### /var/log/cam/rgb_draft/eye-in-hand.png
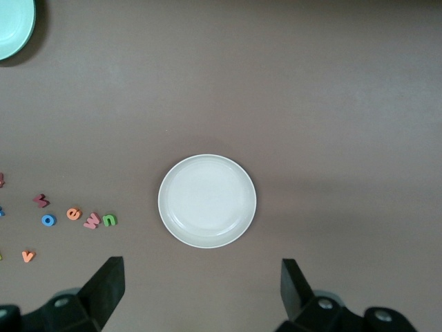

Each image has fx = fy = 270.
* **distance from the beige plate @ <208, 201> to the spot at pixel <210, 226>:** 0.054 metres
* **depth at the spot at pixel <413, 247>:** 0.589 metres
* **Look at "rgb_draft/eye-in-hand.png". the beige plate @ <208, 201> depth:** 0.563 metres
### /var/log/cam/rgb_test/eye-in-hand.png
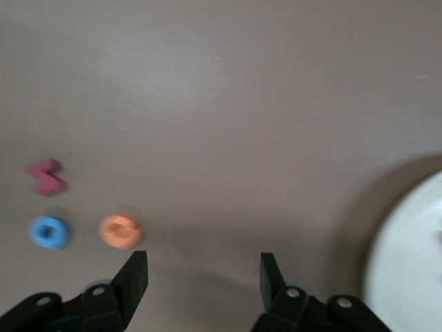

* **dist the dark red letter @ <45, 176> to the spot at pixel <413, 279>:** 0.302 metres
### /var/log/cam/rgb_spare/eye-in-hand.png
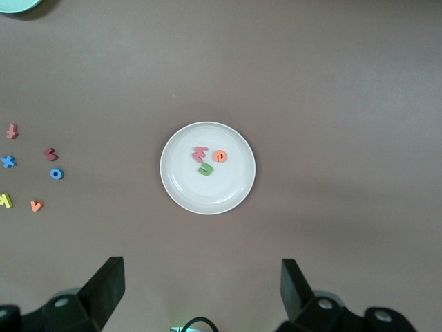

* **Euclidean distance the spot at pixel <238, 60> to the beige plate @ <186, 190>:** 0.292 metres
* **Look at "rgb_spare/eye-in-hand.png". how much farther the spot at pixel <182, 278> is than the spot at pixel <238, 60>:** 0.115 metres
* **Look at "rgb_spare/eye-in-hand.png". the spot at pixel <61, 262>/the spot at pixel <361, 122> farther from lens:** the spot at pixel <61, 262>
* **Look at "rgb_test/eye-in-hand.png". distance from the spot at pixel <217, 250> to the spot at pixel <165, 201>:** 0.059 metres
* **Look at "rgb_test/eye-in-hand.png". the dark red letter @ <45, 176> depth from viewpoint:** 0.206 metres
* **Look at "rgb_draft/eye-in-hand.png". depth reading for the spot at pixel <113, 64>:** 0.519 metres
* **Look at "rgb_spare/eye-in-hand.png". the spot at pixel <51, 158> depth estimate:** 0.588 metres
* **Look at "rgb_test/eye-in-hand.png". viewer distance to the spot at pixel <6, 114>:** 0.212 metres
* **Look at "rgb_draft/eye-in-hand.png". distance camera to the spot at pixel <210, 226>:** 0.573 metres
